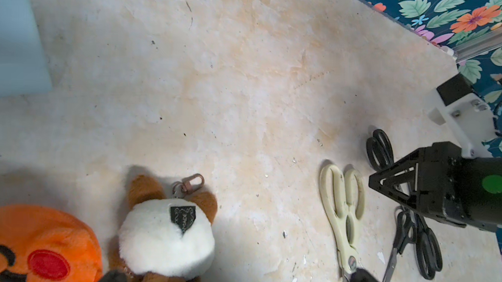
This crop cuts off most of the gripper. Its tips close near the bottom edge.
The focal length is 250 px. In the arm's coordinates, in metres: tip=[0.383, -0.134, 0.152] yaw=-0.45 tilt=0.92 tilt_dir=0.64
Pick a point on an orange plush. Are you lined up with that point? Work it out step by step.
Orange plush: pixel (2, 271)
Where the gripper would land if it went straight down: (169, 256)
Error right in the image ≈ -0.083 m
Error up in the image ≈ 0.000 m
Image right, in the arm's axes = (cos(yaw), sin(yaw)) = (cos(-0.45), sin(-0.45)) = (0.900, -0.435)
Image up, in the arm's axes = (-sin(yaw), cos(yaw)) = (0.435, 0.900)
Move = error right × image right + error up × image up = -0.083 × (0.900, -0.435) + 0.000 × (0.435, 0.900) = (-0.075, 0.036) m
Target = tip + move = (0.383, -0.134) + (-0.075, 0.036) = (0.308, -0.098) m
Distance to move = √((-0.075)² + 0.036²) = 0.083 m
Lined up (within 0.02 m)? 0.083 ≥ 0.02, so no
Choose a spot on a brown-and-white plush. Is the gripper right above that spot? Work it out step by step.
Brown-and-white plush: pixel (161, 252)
Where the gripper would land if it went straight down: (169, 256)
Error right in the image ≈ -0.005 m
Error up in the image ≈ 0.003 m
Image right, in the arm's axes = (cos(yaw), sin(yaw)) = (cos(-0.45), sin(-0.45)) = (0.900, -0.435)
Image up, in the arm's axes = (-sin(yaw), cos(yaw)) = (0.435, 0.900)
Move = error right × image right + error up × image up = -0.005 × (0.900, -0.435) + 0.003 × (0.435, 0.900) = (-0.003, 0.005) m
Target = tip + move = (0.383, -0.134) + (-0.003, 0.005) = (0.380, -0.129) m
Distance to move = √((-0.003)² + 0.005²) = 0.006 m
Lined up (within 0.02 m)? 0.006 < 0.02, so yes
